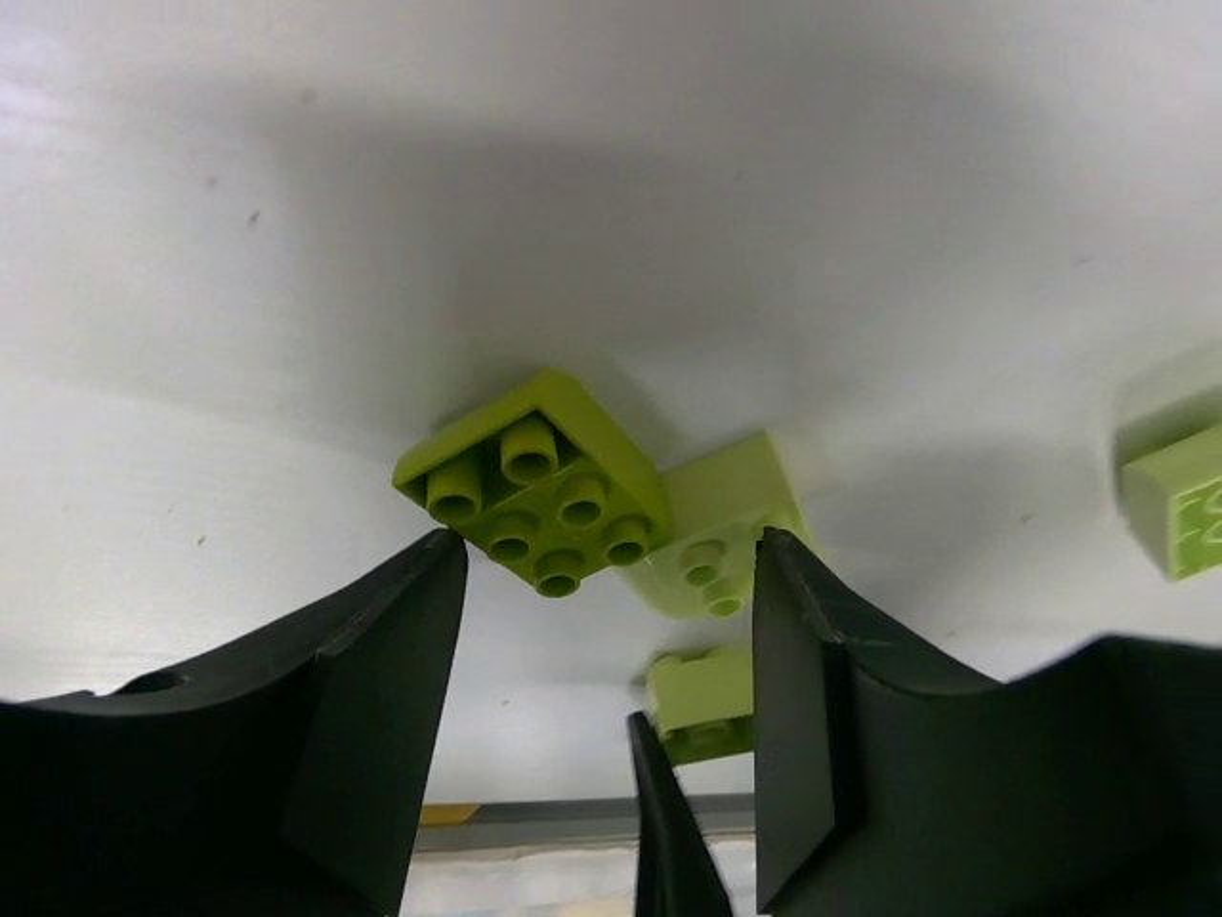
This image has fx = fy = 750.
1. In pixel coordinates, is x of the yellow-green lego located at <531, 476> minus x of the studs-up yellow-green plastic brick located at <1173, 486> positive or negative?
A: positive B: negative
B
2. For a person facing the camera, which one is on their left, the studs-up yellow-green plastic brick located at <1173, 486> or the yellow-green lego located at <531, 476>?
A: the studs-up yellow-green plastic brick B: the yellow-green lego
A
